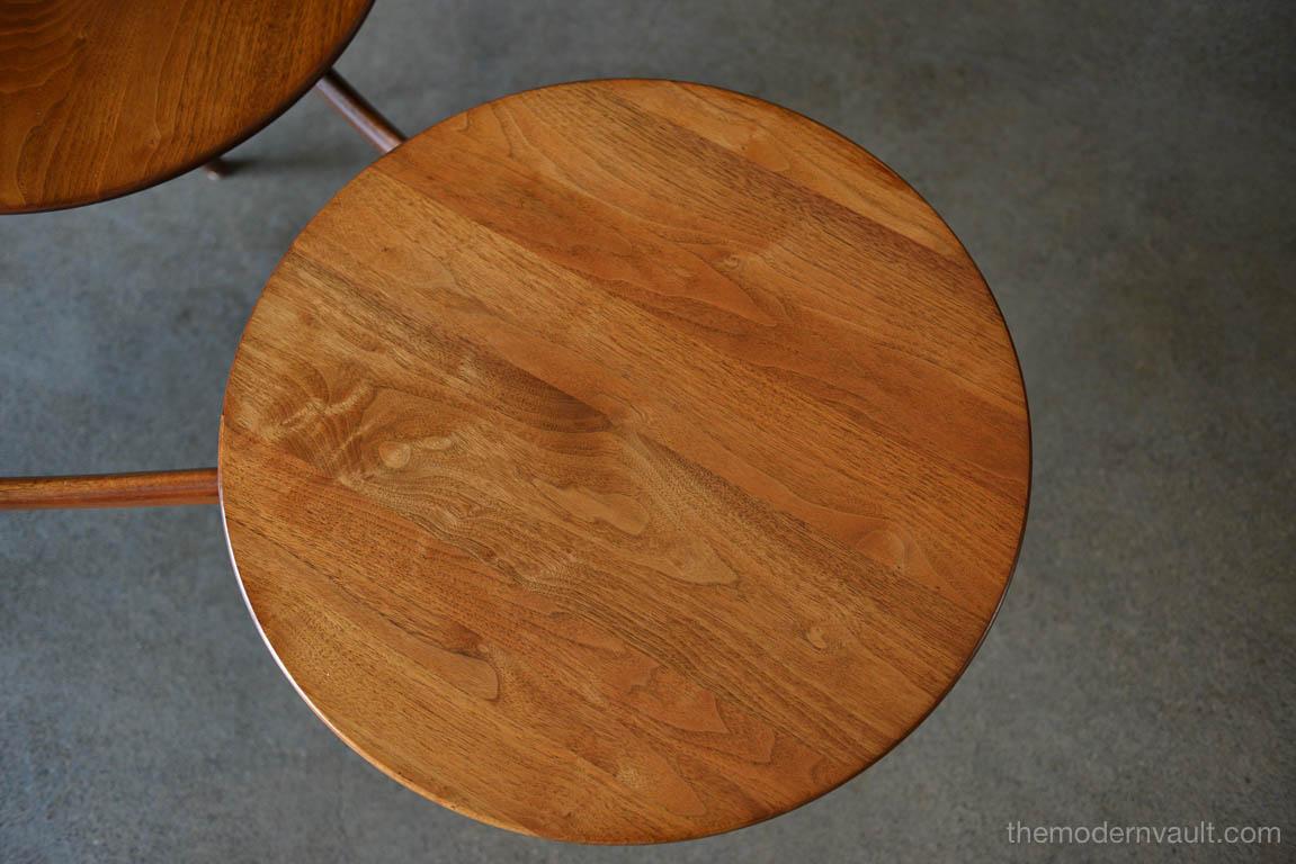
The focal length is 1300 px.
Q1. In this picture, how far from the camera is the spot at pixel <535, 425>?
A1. 745 mm

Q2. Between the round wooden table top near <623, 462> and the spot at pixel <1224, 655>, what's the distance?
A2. 591 mm

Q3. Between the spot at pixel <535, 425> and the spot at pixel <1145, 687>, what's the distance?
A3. 586 mm

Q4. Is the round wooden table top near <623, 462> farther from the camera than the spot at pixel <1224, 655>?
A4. nope

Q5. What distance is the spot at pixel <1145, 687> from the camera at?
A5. 1039 mm

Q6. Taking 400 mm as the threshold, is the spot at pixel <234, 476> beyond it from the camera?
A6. yep

